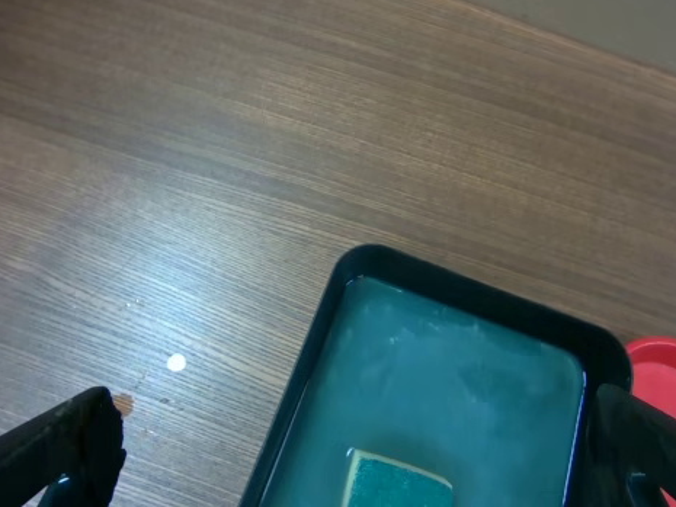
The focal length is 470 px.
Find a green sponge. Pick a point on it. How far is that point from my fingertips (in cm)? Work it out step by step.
Where the fingertips would meet: pixel (350, 413), depth ≈ 9.5 cm
Green sponge: pixel (388, 484), depth ≈ 25.0 cm
Forward = object depth − fingertip depth = 25.0 − 9.5 = 15.5 cm
Right of the fingertips ≈ 1.9 cm
Down from the fingertips ≈ 9.3 cm
Straight-line distance = √(forward² + right² + down²) = √(15.5² + 1.9² + 9.3²) = 18.2 cm
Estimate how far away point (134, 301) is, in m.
0.31
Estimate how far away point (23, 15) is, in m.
0.39
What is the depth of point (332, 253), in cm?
33.0
